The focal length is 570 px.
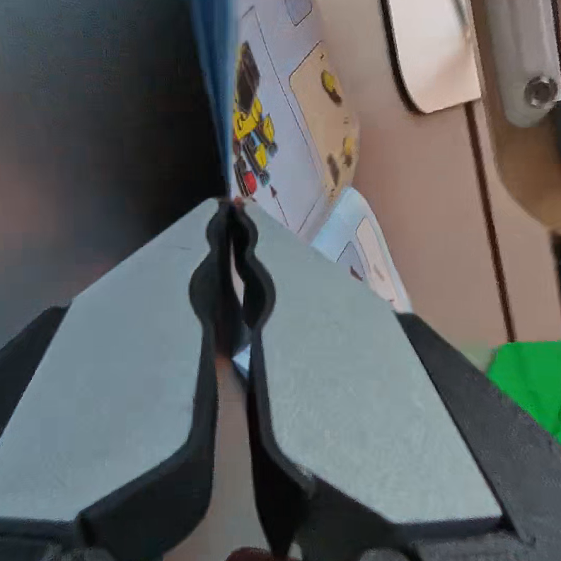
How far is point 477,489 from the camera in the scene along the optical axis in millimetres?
71

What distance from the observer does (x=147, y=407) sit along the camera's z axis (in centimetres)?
7.7

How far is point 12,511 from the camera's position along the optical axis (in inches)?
2.49

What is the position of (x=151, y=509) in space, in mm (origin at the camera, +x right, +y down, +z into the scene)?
(-16, 27, 68)

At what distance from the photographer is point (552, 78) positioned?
219 millimetres

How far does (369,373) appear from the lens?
0.282 ft

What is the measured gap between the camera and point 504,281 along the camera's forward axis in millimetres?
427

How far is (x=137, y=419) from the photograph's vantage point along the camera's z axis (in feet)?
0.248

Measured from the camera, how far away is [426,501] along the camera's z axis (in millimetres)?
69

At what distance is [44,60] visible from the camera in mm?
128
